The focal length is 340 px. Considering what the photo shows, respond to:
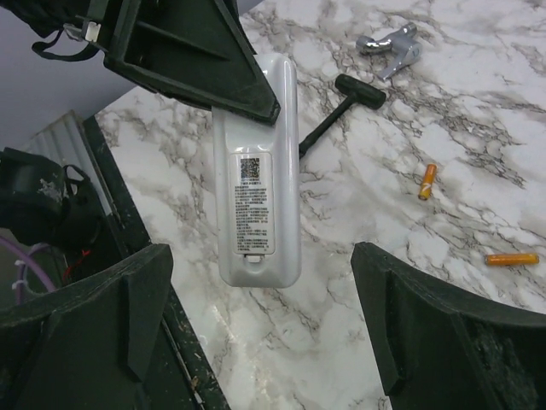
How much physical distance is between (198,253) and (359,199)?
0.677 ft

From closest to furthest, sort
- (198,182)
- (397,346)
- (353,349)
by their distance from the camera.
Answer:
1. (397,346)
2. (353,349)
3. (198,182)

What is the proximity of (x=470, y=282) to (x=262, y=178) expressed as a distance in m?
0.26

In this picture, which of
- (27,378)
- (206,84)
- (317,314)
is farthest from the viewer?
(317,314)

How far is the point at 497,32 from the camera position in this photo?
1.476 ft

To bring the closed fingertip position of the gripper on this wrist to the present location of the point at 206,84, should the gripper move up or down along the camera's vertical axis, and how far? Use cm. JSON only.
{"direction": "up", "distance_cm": 8.3}

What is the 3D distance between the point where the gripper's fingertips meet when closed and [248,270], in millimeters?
44

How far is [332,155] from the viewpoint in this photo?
0.43m

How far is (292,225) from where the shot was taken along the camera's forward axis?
0.19m

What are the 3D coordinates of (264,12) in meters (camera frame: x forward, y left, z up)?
(0.614, 0.021, 0.359)

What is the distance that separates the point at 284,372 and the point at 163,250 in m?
0.24

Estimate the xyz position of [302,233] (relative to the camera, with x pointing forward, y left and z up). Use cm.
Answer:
(39.1, -3.2, -3.1)

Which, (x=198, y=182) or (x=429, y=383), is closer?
(x=429, y=383)

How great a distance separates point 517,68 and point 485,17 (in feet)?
0.36

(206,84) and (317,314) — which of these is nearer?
(206,84)

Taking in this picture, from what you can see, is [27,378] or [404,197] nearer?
[27,378]

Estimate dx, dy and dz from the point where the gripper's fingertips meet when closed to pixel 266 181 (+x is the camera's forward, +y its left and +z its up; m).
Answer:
(0.032, -0.001, 0.033)

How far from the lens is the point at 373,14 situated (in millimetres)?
534

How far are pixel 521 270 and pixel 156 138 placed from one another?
0.51 m

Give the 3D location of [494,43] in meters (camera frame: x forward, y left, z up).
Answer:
(0.443, -0.293, 0.218)

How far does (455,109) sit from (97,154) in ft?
1.78

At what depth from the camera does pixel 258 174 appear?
18.2 centimetres

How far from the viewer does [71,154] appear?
0.57 meters

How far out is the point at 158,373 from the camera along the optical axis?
1.183ft

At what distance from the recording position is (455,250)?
0.34 m

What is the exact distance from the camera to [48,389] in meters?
0.07

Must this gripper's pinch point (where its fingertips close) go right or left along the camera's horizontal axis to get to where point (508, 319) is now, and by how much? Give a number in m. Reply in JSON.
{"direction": "right", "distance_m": 0.050}
